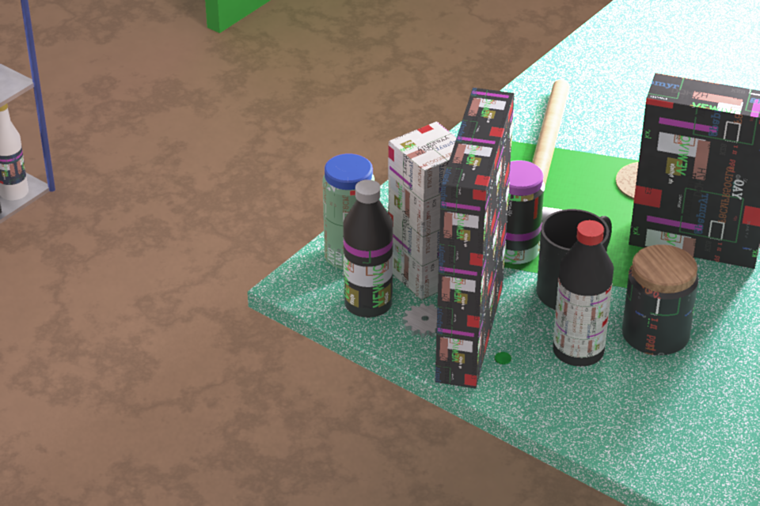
(1) Point (36, 485) to the box at (473, 236), how far?
A: 1.4 m
B: 0.9 m
Solution: A
(2) From this vantage point, how far off is the box at (473, 236)?
A: 2.0 m
B: 1.1 m
Solution: A
(3) Let me know the depth of the coin at (503, 357).
A: 1.1 m
B: 2.1 m
Solution: B
